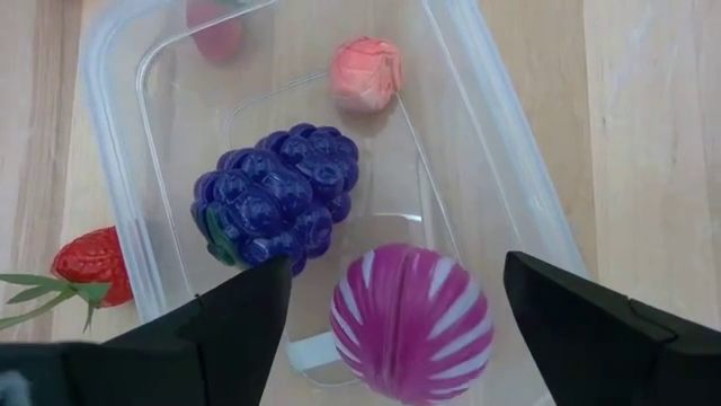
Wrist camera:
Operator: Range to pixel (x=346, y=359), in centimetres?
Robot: About 12.0 cm
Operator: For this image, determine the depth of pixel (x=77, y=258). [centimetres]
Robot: About 13.1 cm
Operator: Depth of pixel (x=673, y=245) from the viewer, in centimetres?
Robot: About 14.9 cm
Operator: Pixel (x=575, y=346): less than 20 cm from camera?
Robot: Yes
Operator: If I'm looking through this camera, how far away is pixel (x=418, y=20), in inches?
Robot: About 6.5 in
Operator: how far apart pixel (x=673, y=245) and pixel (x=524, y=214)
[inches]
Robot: About 2.4 in
